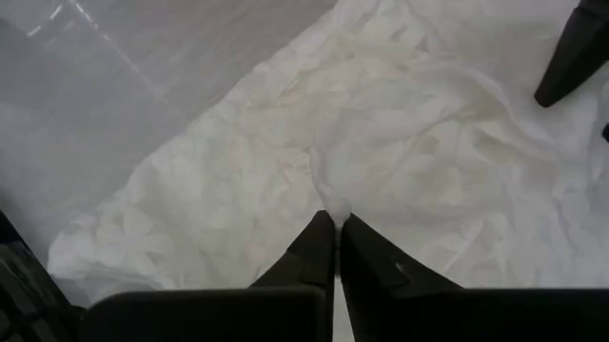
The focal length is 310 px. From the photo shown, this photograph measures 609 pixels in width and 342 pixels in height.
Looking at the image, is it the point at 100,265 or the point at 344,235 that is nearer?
the point at 344,235

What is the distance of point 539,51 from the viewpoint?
17.9cm

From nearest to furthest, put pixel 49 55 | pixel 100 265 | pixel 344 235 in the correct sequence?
pixel 344 235
pixel 100 265
pixel 49 55

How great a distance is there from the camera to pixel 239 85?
183 mm

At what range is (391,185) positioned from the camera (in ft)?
0.523

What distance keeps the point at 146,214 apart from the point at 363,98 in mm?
130

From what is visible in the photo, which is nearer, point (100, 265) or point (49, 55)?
point (100, 265)

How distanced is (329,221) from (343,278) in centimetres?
1.8

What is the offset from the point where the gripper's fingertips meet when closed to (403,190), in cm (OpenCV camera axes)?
(4.0, -1.0, 5.1)

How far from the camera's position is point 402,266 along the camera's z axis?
2.62 inches

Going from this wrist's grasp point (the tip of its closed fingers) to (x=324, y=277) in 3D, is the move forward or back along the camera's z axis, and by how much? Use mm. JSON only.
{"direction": "back", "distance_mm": 47}

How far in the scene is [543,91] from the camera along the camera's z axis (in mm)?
133

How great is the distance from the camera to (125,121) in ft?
0.630

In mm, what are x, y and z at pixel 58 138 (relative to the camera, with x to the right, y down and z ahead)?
(-155, -22, 189)

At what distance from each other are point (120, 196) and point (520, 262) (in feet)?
0.690

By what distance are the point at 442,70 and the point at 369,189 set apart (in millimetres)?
79

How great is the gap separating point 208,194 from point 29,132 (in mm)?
129

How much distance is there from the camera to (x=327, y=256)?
0.072m

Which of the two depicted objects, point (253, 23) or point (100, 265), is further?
point (253, 23)

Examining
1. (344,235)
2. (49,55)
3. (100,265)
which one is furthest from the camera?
(49,55)

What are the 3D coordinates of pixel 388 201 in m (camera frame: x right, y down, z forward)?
(0.042, 0.014, 0.160)

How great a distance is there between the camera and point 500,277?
15.6 cm

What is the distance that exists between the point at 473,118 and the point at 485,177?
33mm

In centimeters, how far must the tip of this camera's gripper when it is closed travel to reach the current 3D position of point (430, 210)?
7.6

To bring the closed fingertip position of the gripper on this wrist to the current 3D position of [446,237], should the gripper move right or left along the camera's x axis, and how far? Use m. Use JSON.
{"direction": "right", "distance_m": 0.064}

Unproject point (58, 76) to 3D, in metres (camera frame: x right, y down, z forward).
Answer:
(-0.163, -0.064, 0.200)

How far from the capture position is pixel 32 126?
7.53 inches
